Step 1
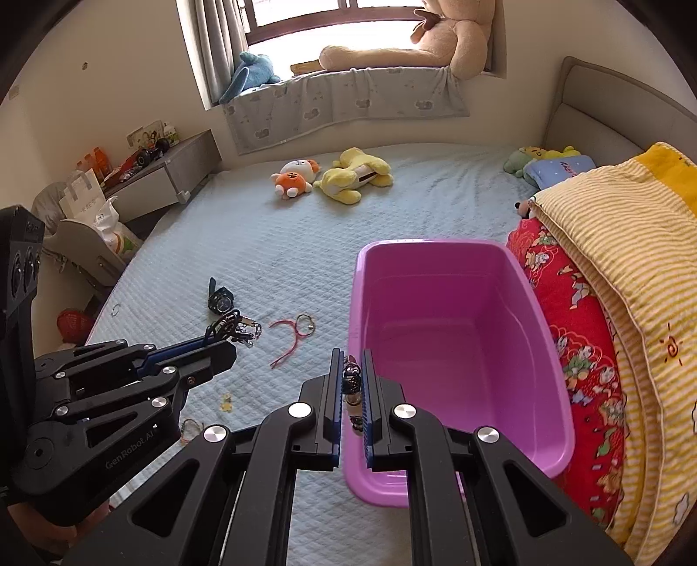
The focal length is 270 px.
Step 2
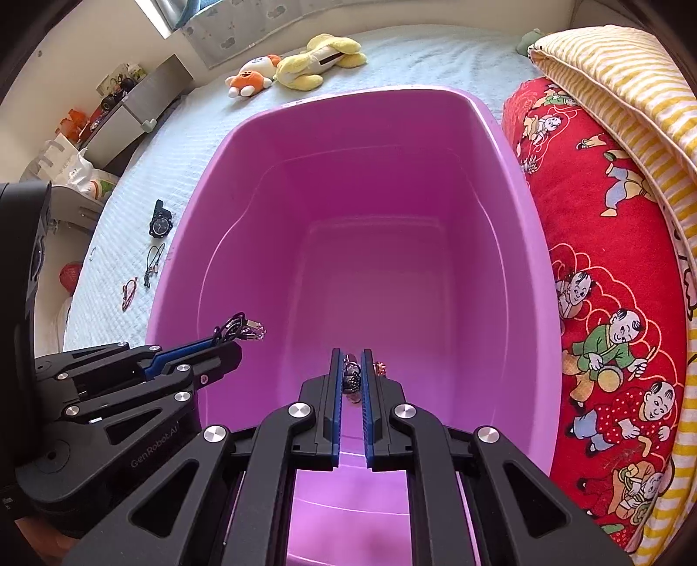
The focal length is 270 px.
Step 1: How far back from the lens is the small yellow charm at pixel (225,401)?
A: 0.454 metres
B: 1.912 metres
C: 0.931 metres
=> A: 0.454 metres
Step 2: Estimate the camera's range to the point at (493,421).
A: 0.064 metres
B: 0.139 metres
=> B: 0.139 metres
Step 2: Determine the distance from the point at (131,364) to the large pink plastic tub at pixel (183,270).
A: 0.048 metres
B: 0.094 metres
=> B: 0.094 metres
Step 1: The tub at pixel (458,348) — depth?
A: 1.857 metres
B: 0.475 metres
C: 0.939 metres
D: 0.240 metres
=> B: 0.475 metres
